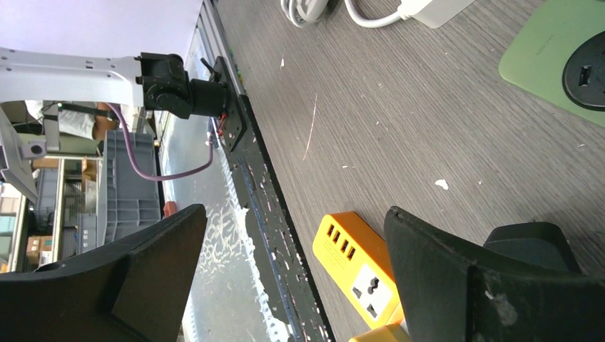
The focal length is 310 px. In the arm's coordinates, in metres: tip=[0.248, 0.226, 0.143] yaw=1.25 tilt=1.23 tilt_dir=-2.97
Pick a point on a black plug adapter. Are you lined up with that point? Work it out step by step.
Black plug adapter: at (585, 67)
Spot straight below the gripper: (438, 210)
Error right in the picture: about 0.094 m
Error up in the picture: about 0.066 m
Picture right, in the arm's axes = (cos(yaw), sin(yaw)) = (cos(1.25), sin(1.25)) = (0.315, 0.949)
Picture up, in the arm's axes = (-sin(yaw), cos(yaw)) = (-0.949, 0.315)
Move = error right * picture right + error up * picture up = 0.094 * (0.315, 0.949) + 0.066 * (-0.949, 0.315) = (-0.033, 0.110) m
Goal = tip + move = (0.248, 0.226) + (-0.033, 0.110) = (0.215, 0.336) m
Length of the move = sqrt((-0.033)^2 + 0.110^2) = 0.115 m
Lined up (within 0.02 m)? 0.115 >= 0.02, so no
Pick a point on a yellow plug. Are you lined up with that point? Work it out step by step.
Yellow plug: at (349, 247)
Spot straight below the gripper: (438, 210)
Error right in the picture: about -0.065 m
Error up in the picture: about -0.032 m
Picture right, in the arm's axes = (cos(yaw), sin(yaw)) = (cos(1.25), sin(1.25)) = (0.315, 0.949)
Picture up, in the arm's axes = (-sin(yaw), cos(yaw)) = (-0.949, 0.315)
Move = error right * picture right + error up * picture up = -0.065 * (0.315, 0.949) + (-0.032) * (-0.949, 0.315) = (0.010, -0.072) m
Goal = tip + move = (0.248, 0.226) + (0.010, -0.072) = (0.258, 0.154) m
Length of the move = sqrt(0.010^2 + (-0.072)^2) = 0.073 m
Lined up (within 0.02 m)? 0.073 >= 0.02, so no
